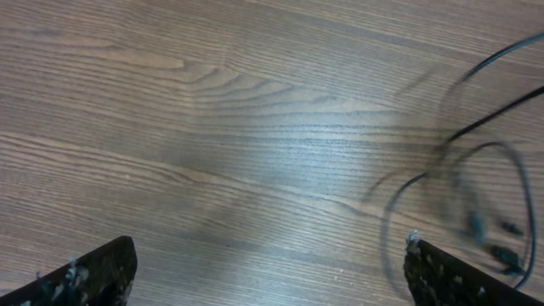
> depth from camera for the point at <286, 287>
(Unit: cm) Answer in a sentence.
The range from the camera to the point at <286, 287> is 32.3cm.
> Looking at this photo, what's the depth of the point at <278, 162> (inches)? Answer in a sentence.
The estimated depth of the point at <278, 162> from the camera is 12.9in.
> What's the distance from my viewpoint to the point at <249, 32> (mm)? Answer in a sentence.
Seen from the camera, the point at <249, 32> lies at a depth of 331mm.
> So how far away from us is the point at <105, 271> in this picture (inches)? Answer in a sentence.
The camera is separated from the point at <105, 271> by 3.1in.
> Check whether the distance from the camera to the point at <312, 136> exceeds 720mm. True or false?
False
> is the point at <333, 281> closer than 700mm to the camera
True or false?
True
